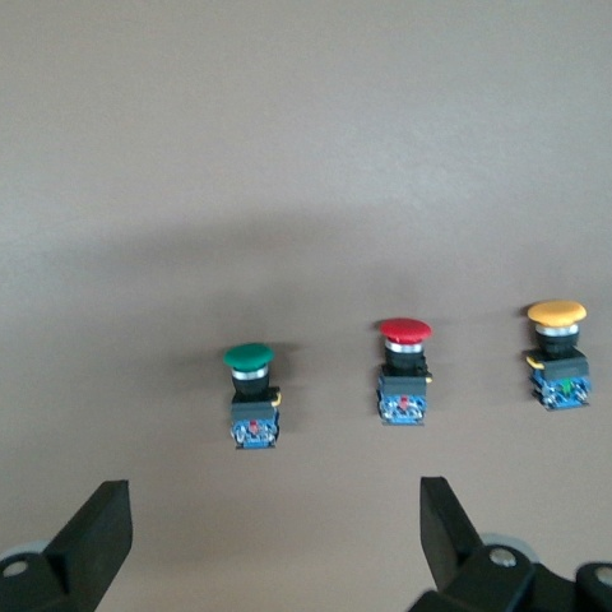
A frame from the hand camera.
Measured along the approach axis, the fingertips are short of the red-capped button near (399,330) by 8.0 inches.
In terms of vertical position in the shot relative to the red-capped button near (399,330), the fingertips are further down.
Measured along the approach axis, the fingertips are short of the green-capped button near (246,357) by 8.3 inches.
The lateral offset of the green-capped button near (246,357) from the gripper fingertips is 1.3 inches to the left.
